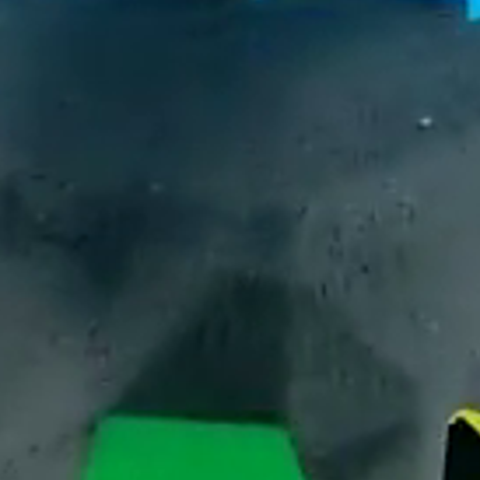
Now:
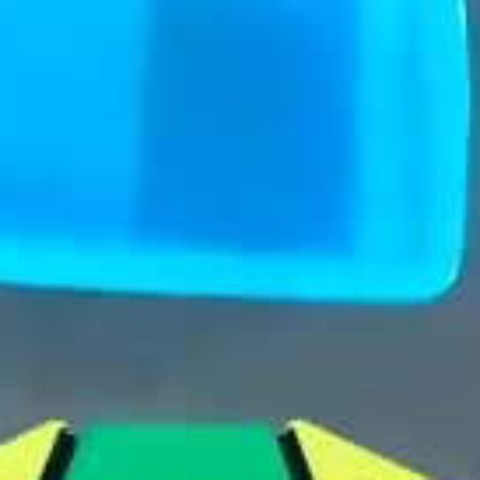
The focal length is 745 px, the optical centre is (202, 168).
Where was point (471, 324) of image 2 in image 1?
out of view
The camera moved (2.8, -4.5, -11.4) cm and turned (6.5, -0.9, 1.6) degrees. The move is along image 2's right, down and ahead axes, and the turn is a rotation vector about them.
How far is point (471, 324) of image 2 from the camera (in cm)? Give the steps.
In image 1: out of view, so can't triangulate
Depth: about 22.6 cm
